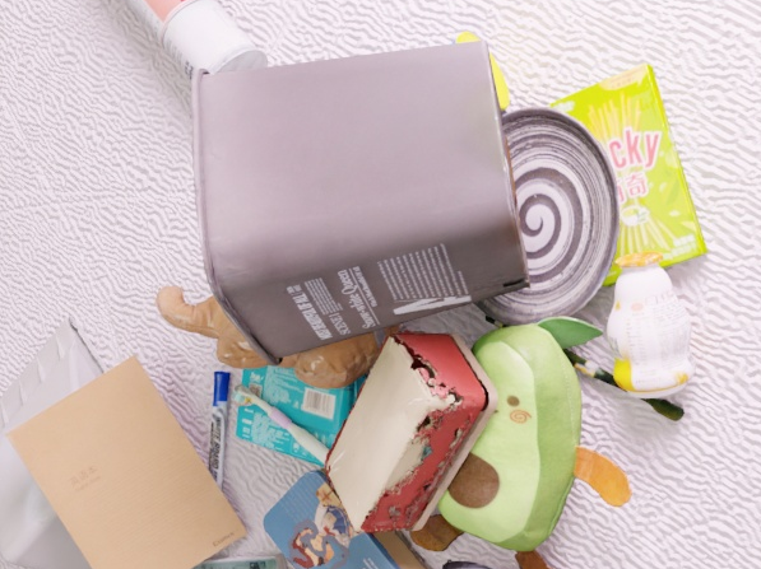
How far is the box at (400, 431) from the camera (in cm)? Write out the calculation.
Edges: (458, 339), (353, 532)
Real span ≈ 17.9 cm
Span in pixels = sqrt((458 - 353)^2 + (532 - 339)^2) = 220 px
Focal length ≈ 1170 px
Depth = focal length * real span / span in pixels = 1170 * 17.9 / 220 = 95.2 cm
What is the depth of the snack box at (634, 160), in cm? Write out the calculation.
Edges: (608, 77), (668, 266)
Real span ≈ 15.7 cm
Span in pixels = sqrt((668 - 608)^2 + (266 - 77)^2) = 198 px
Depth = focal length * real span / span in pixels = 1170 * 15.7 / 198 = 92.8 cm
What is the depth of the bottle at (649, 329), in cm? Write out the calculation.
Edges: (635, 264), (657, 397)
Real span ≈ 10.5 cm
Span in pixels = sqrt((657 - 635)^2 + (397 - 264)^2) = 135 px
Depth = focal length * real span / span in pixels = 1170 * 10.5 / 135 = 91.0 cm
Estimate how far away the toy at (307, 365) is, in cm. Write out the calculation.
Edges: (155, 302), (380, 352)
Real span ≈ 20.7 cm
Span in pixels = sqrt((380 - 155)^2 + (352 - 302)^2) = 230 px
Depth = focal length * real span / span in pixels = 1170 * 20.7 / 230 = 105.3 cm
